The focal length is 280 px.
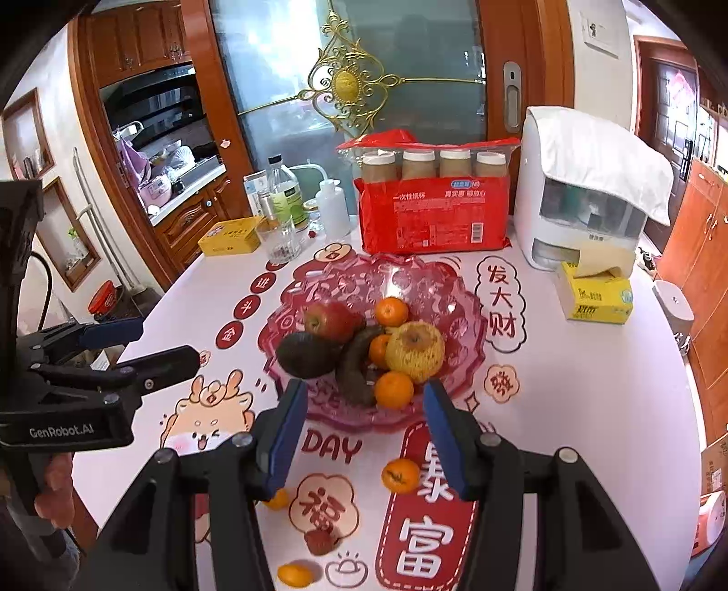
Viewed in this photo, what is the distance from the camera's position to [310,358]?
0.295m

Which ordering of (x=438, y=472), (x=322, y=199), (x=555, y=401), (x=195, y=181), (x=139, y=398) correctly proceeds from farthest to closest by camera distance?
(x=195, y=181) → (x=322, y=199) → (x=555, y=401) → (x=438, y=472) → (x=139, y=398)

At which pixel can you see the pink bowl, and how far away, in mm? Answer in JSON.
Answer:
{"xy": [460, 313], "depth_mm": 344}

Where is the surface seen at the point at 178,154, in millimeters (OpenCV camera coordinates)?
(-1137, -966, 1206)

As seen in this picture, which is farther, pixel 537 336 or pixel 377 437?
pixel 537 336

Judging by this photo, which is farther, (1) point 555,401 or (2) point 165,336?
(2) point 165,336

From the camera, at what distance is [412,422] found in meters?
0.242

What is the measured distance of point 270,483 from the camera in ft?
0.203

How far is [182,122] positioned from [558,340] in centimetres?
250.8

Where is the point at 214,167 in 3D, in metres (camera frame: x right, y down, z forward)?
(-0.978, -0.940, 1.429)

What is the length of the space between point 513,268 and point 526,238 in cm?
6.2

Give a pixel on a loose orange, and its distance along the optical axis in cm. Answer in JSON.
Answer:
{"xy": [401, 475], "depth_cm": 23.7}

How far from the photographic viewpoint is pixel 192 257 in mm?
1355

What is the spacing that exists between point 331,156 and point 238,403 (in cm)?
57.3

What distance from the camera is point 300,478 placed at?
27.4 centimetres

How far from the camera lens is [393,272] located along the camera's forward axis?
414 millimetres

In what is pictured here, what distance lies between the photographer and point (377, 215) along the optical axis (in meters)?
0.459

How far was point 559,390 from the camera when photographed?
292 mm

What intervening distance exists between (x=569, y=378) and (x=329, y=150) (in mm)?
670
